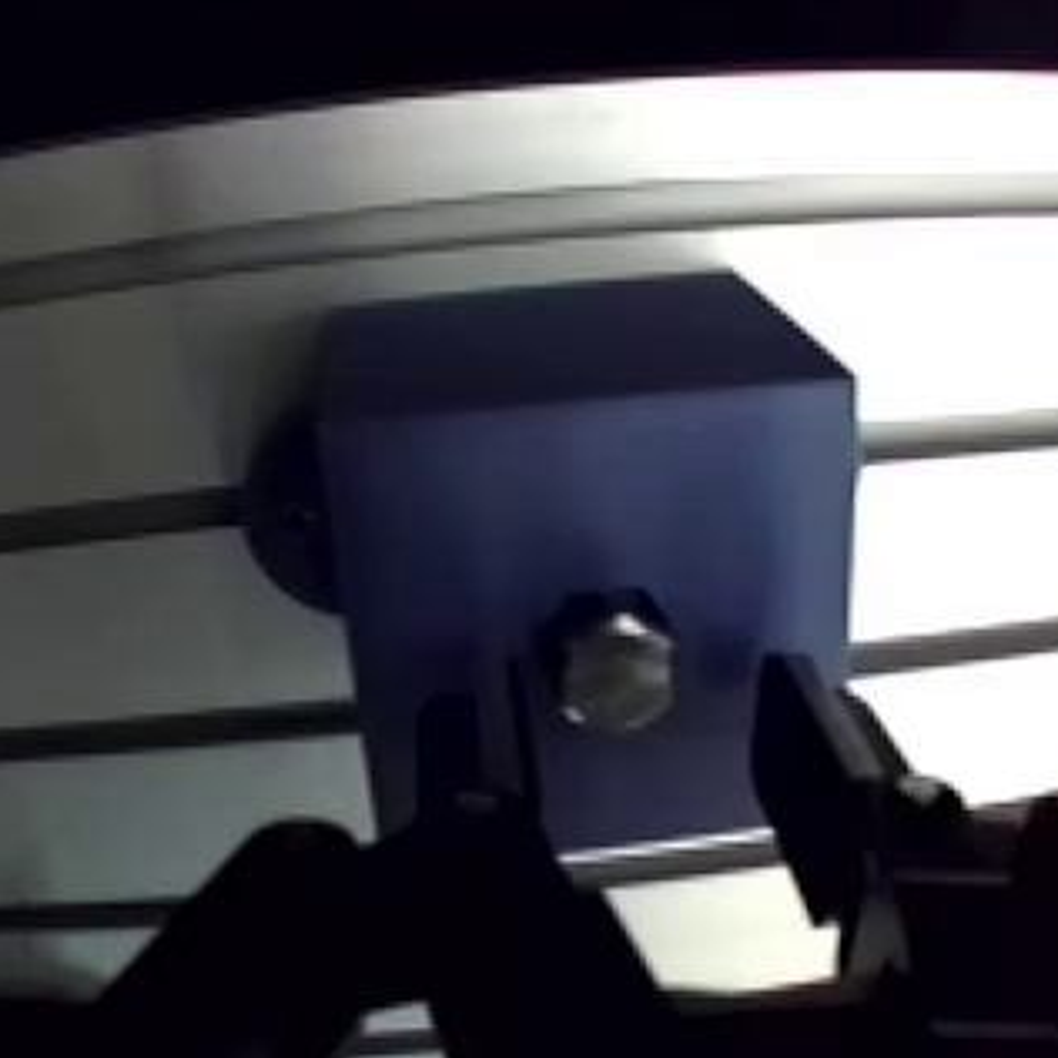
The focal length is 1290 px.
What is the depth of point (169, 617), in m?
0.260
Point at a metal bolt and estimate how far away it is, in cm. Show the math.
Pixel: (617, 651)
Edges: (616, 604), (616, 731)
Size in the image = 731 - 604 = 127 px
Real size: about 1.8 cm
Depth = focal length * real size / size in the image = 1290 * 1.8 / 127 = 18.3 cm
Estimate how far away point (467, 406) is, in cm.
17.2
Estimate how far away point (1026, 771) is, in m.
0.281
